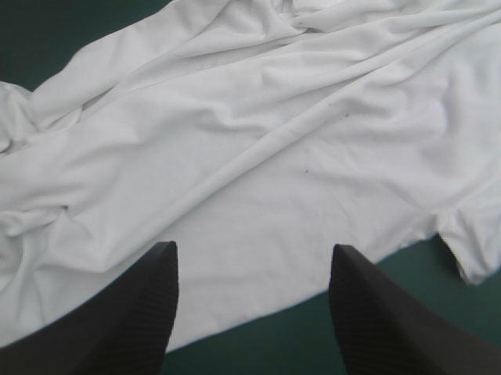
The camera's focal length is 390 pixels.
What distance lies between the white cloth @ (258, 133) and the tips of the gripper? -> 203 mm
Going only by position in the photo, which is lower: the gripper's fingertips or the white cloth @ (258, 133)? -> the gripper's fingertips
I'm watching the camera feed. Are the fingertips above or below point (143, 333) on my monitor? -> above
